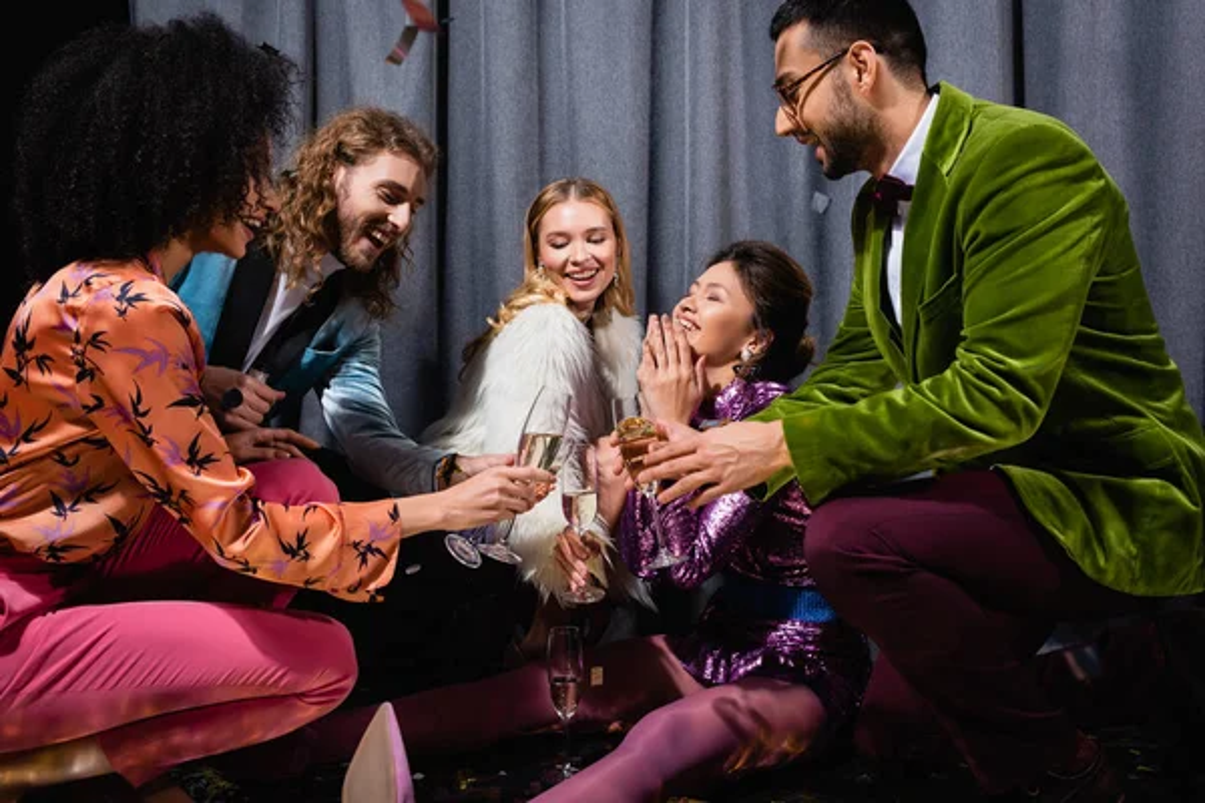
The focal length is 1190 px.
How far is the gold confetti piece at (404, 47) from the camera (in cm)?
281.2
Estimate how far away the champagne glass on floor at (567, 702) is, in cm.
188.2
